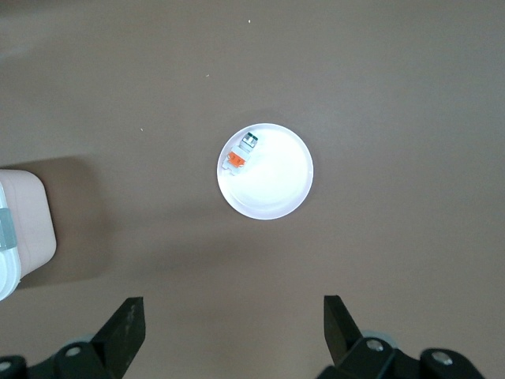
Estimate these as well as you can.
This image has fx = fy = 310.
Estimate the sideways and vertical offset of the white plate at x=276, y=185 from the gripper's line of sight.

right: 2.3 in / up: 0.7 in

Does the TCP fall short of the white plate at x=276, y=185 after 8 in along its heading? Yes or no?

yes

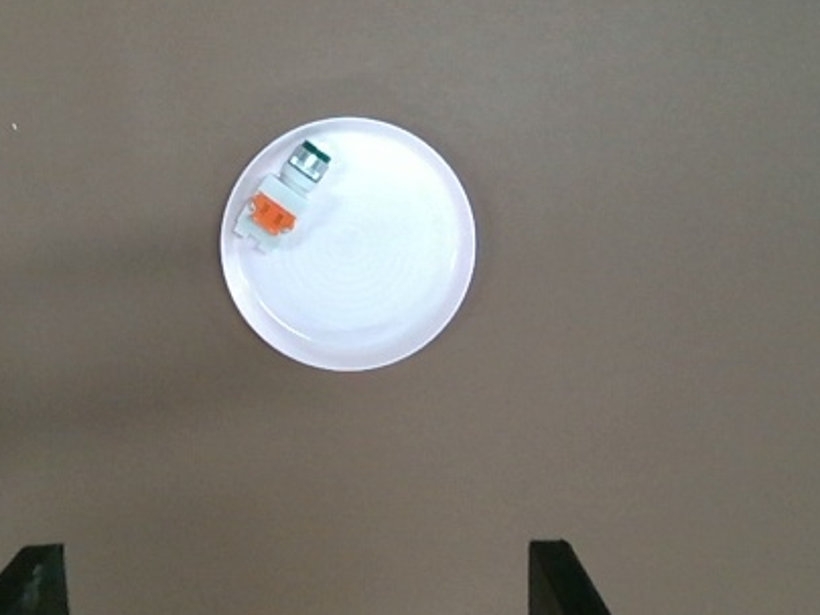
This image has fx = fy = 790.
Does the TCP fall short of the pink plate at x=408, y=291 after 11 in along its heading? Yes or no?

yes

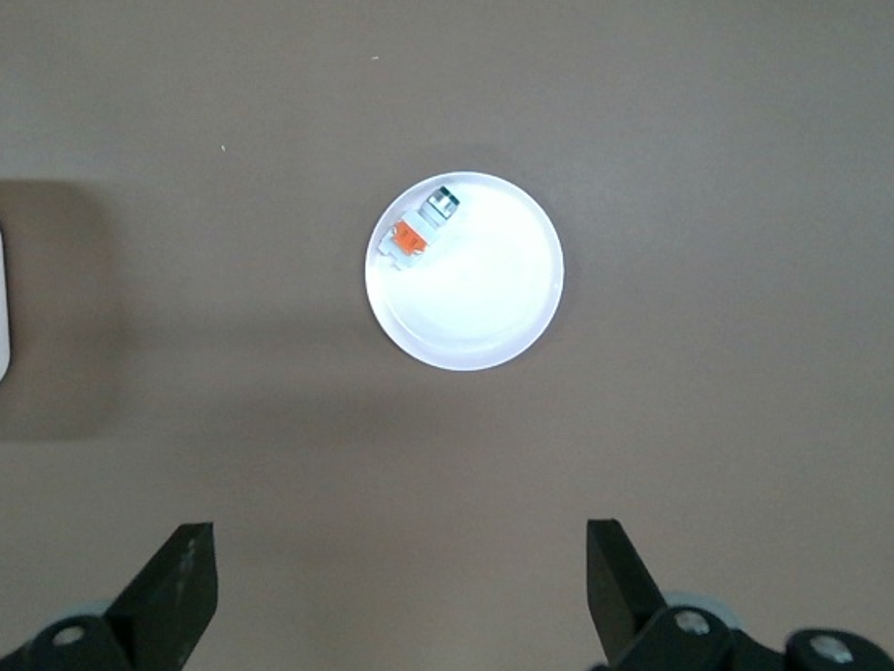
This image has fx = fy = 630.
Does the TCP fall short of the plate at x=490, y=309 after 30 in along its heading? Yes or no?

no

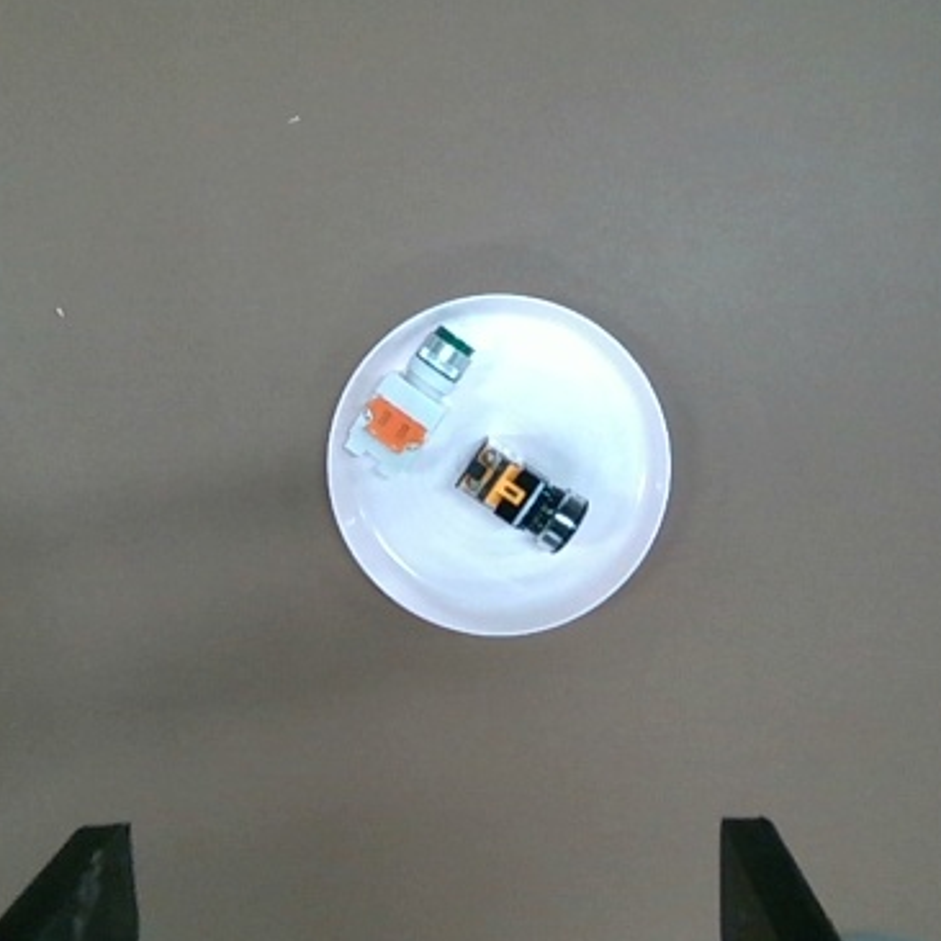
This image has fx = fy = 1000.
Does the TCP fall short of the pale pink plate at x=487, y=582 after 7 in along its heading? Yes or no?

yes

